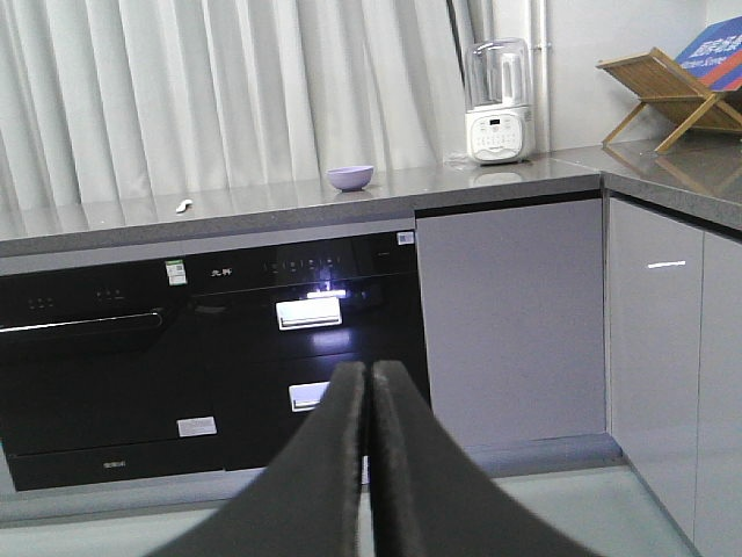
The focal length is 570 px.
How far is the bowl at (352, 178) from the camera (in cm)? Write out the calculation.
Actual size: about 11.5 cm
Edges: (329, 178), (370, 178)
Apparent size = 370 - 329 = 41 px
Depth = focal length * actual size / apparent size = 570 * 11.5 / 41 = 159.9 cm
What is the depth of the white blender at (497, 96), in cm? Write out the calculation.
Actual size: about 36.5 cm
Edges: (495, 40), (501, 162)
Apparent size = sqrt((501 - 495)^2 + (162 - 40)^2) = 122 px
Depth = focal length * actual size / apparent size = 570 * 36.5 / 122 = 170.5 cm
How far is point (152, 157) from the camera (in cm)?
202.1
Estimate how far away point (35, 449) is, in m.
1.60
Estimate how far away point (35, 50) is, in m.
1.95
